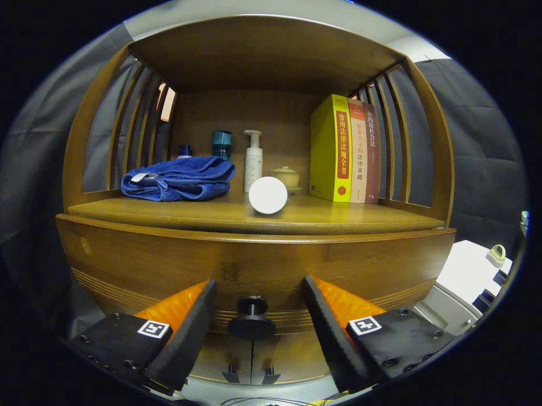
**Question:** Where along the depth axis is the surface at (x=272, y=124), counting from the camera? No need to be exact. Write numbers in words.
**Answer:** Five hundred sixty-nine millimetres.

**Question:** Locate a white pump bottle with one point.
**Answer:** (x=253, y=160)

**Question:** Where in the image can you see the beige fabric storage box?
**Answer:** Not in this picture.

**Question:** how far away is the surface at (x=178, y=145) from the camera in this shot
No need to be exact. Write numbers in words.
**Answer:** Five hundred forty-nine millimetres.

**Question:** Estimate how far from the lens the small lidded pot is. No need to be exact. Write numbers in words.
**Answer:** Five hundred twenty-five millimetres.

